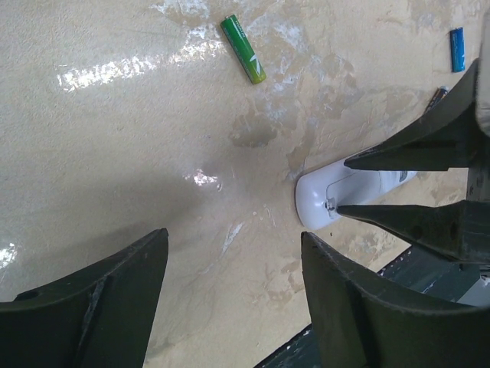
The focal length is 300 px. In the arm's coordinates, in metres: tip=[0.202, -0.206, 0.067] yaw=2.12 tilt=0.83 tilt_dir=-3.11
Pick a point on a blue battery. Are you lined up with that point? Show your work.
Blue battery: at (457, 50)
Where the gripper would land if lowered vertically: (195, 212)
Offset right in the image ≈ 0.282 m
Offset up in the image ≈ 0.141 m
Image right, in the arm's axes = (cos(yaw), sin(yaw)) = (cos(2.12), sin(2.12)) = (-0.522, 0.853)
Image up, in the arm's axes = (-sin(yaw), cos(yaw)) = (-0.853, -0.522)
Move = offset right × image right + offset up × image up = 0.282 × (-0.522, 0.853) + 0.141 × (-0.853, -0.522) = (-0.267, 0.167) m
Target = tip + move = (0.202, -0.206) + (-0.267, 0.167) = (-0.065, -0.039) m
Length of the move = √((-0.267)² + 0.167²) = 0.315 m
Lined up (within 0.02 m)? 0.315 ≥ 0.02, so no
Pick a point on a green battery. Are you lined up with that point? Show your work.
Green battery: at (243, 50)
Where the gripper would land if lowered vertically: (195, 212)
Offset right in the image ≈ 0.029 m
Offset up in the image ≈ 0.103 m
Image right, in the arm's axes = (cos(yaw), sin(yaw)) = (cos(2.12), sin(2.12)) = (-0.522, 0.853)
Image up, in the arm's axes = (-sin(yaw), cos(yaw)) = (-0.853, -0.522)
Move = offset right × image right + offset up × image up = 0.029 × (-0.522, 0.853) + 0.103 × (-0.853, -0.522) = (-0.103, -0.029) m
Target = tip + move = (0.202, -0.206) + (-0.103, -0.029) = (0.099, -0.235) m
Length of the move = √((-0.103)² + (-0.029)²) = 0.107 m
Lined up (within 0.02 m)? 0.107 ≥ 0.02, so no
